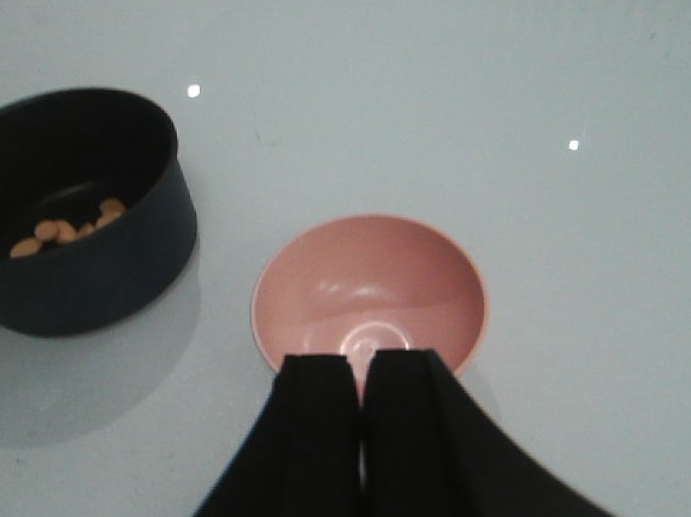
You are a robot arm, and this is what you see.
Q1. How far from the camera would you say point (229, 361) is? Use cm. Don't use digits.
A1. thirty-nine centimetres

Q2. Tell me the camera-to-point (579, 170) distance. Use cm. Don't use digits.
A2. forty-nine centimetres

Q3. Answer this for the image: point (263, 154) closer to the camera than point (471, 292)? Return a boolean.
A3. false

